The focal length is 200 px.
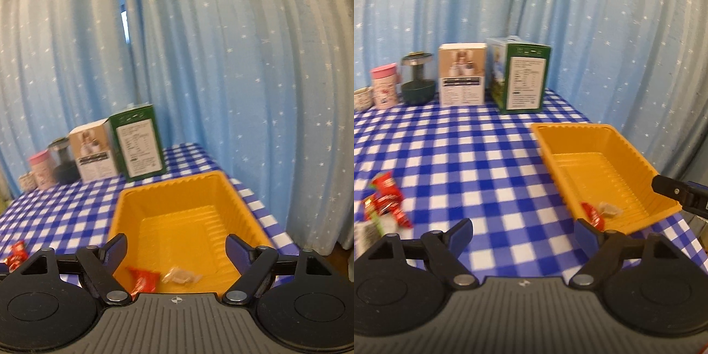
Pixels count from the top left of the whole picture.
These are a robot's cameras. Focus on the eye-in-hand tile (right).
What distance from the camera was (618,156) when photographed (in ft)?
1.384

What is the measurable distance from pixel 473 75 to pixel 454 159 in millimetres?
285

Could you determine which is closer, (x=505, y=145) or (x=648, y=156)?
(x=505, y=145)

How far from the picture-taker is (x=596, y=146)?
460 millimetres

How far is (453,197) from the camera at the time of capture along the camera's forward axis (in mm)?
309

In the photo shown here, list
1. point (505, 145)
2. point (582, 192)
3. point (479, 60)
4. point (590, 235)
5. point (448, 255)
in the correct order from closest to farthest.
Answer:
point (448, 255), point (590, 235), point (582, 192), point (505, 145), point (479, 60)

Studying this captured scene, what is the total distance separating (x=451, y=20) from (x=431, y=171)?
70.0 centimetres

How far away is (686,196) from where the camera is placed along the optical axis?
0.148 metres

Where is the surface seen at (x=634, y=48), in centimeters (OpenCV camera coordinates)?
(48.9, -59.0, 72.0)

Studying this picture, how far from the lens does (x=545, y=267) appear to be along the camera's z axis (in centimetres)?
25.0

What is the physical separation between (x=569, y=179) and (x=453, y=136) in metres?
0.269

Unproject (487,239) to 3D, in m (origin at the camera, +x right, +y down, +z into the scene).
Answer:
(-0.059, 0.087, 0.267)

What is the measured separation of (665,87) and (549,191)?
2.974 feet

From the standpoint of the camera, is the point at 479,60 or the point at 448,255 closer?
the point at 448,255

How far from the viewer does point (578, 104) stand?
90.7 centimetres

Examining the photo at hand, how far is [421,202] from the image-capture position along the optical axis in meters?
0.290

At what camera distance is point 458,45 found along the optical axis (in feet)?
1.531
